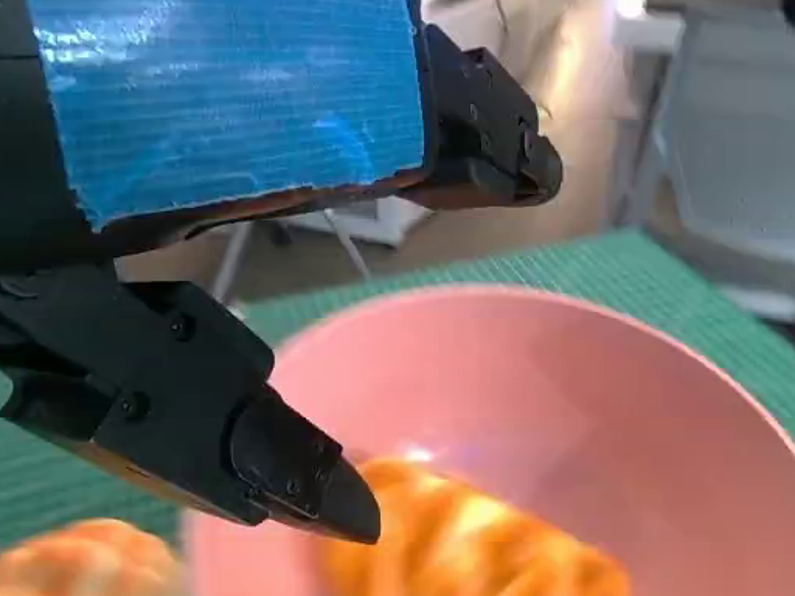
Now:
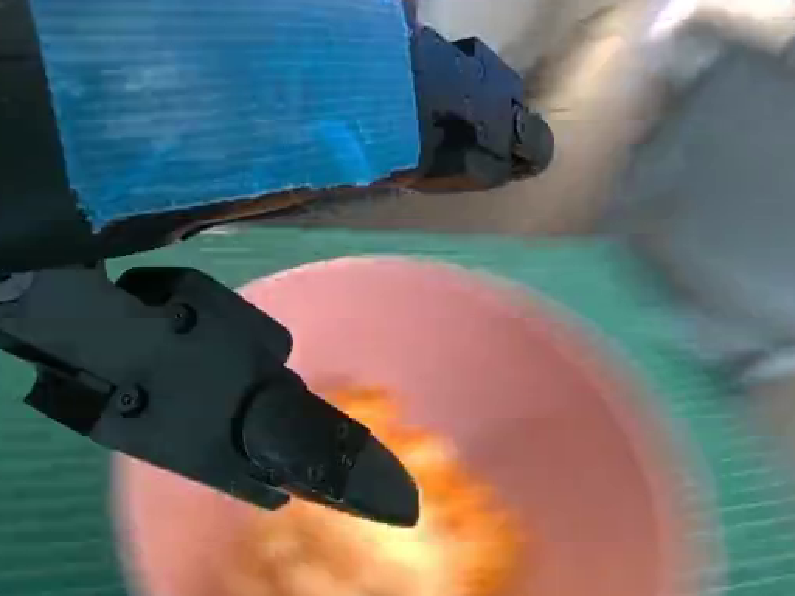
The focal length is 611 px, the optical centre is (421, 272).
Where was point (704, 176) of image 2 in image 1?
[704, 140]
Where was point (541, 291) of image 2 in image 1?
[573, 292]
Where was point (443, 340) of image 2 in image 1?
[483, 366]
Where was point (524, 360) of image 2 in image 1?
[574, 365]
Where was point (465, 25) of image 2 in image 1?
hidden
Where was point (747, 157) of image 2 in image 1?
[743, 110]
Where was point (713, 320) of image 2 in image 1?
[756, 282]
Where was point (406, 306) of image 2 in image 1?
[435, 340]
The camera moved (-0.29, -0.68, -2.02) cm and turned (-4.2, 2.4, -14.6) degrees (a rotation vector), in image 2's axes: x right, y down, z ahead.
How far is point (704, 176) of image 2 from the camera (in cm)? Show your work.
Same point in image 1: (704, 140)
Lens distortion: small
Corrected for the turn = (704, 140) rotated by (4.2, -2.4, 14.6) degrees = (707, 168)
Shift in y = 168 - 176 = -8 px, too small to triangulate
Depth by eye ~ 95.7 cm
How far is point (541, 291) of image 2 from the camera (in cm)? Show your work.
Same point in image 1: (573, 292)
Lens distortion: small
Corrected for the turn = (573, 292) rotated by (4.2, -2.4, 14.6) degrees = (542, 282)
Shift in y = 282 - 291 = -9 px, too small to triangulate
Depth by eye ~ 46.7 cm
